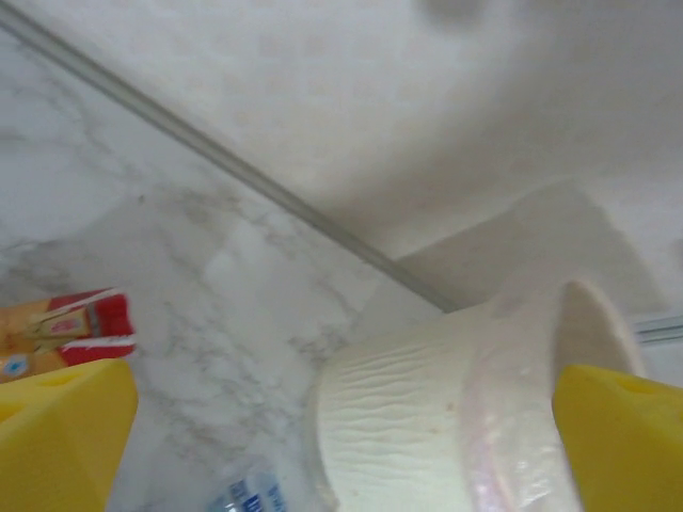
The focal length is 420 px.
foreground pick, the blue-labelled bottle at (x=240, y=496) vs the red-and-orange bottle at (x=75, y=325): the red-and-orange bottle
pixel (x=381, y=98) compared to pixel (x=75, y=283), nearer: pixel (x=75, y=283)
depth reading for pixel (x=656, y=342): 75cm
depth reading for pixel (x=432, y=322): 44cm
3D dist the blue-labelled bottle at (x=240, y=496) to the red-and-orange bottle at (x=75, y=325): 21cm
